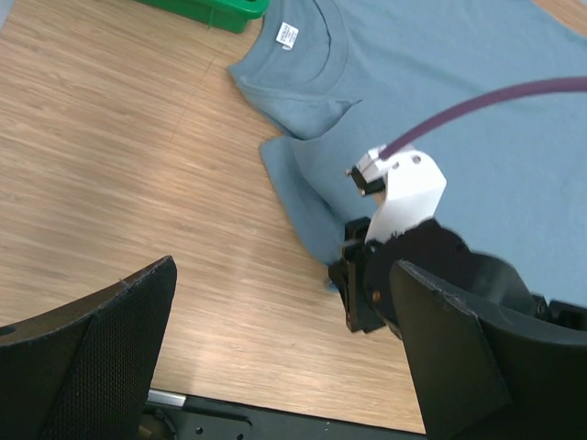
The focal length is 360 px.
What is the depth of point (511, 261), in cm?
48.7
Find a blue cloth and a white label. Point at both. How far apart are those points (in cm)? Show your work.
Blue cloth: pixel (371, 68), depth ≈ 44.6 cm
White label: pixel (288, 32), depth ≈ 41.1 cm
Gap across the image ≈ 10.7 cm
Depth gap = 44.6 − 41.1 = 3.5 cm
Straight-line distance = √(gap across the image² + depth gap²) = √(10.7² + 3.5²) = 11.3 cm
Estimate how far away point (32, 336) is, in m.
0.069
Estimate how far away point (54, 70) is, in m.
0.335
